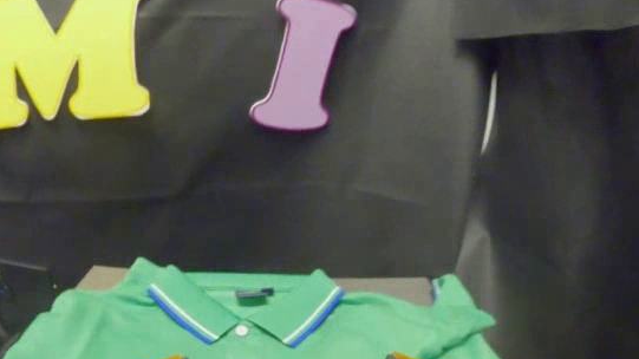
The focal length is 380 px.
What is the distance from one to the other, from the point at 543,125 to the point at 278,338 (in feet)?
1.76

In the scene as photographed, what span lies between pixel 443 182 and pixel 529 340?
1.223ft

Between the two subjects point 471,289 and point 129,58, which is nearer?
point 129,58

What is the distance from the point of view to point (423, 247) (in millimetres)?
739

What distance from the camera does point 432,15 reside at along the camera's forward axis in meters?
0.63

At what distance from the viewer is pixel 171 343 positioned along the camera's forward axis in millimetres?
224

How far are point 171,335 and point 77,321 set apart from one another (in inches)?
3.02

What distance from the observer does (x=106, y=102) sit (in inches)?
22.65

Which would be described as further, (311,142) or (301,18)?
(311,142)

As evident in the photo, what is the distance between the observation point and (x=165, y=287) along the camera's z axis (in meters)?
0.27

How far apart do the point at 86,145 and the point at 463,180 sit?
0.70 metres

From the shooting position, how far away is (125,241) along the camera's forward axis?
2.230ft

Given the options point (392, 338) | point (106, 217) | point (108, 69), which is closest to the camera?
point (392, 338)

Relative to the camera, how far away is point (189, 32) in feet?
1.90

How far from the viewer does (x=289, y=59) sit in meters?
0.64

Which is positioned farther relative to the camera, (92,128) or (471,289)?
(471,289)

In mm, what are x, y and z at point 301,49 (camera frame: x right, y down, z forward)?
(-28, -267, 641)

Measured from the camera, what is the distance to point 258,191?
0.72 meters

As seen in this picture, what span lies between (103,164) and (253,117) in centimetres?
29.5

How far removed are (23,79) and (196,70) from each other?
0.34 m

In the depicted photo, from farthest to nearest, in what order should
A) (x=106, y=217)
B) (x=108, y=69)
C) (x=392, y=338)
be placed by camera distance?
1. (x=106, y=217)
2. (x=108, y=69)
3. (x=392, y=338)

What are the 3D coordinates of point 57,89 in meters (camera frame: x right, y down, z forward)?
(-0.455, -0.198, 0.538)

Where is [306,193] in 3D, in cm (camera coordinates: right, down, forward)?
(-2.5, 3.0, 74.1)
